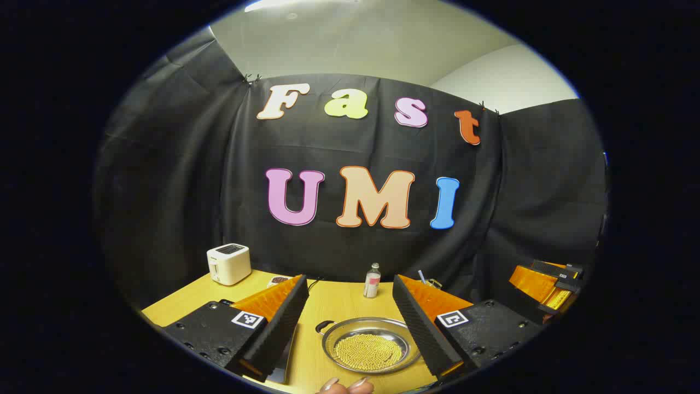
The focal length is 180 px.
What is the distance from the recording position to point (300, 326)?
400 millimetres

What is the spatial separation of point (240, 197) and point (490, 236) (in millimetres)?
1357

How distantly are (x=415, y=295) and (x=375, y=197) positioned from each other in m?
0.680

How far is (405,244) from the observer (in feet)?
2.604

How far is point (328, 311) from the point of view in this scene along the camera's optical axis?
51.6 cm

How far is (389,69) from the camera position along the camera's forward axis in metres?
1.105

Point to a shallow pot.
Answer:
[371, 344]

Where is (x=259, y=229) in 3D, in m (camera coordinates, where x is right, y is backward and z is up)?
(-0.468, -0.799, -0.172)

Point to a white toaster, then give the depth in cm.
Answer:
[228, 264], 53.4 cm

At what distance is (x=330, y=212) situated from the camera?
0.785 meters

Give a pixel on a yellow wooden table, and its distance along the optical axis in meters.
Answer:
[339,306], 0.553 meters

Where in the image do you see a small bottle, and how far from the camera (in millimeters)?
(372,280), 627 millimeters

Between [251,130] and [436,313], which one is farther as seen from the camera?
[251,130]

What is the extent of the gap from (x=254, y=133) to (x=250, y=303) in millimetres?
964

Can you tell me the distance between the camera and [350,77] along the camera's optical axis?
0.779m

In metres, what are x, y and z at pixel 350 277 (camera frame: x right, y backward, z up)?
(0.000, -0.800, -0.443)

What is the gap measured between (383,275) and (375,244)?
0.203 metres

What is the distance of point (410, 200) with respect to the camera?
0.785 meters

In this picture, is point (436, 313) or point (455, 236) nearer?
point (436, 313)

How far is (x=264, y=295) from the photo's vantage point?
98mm
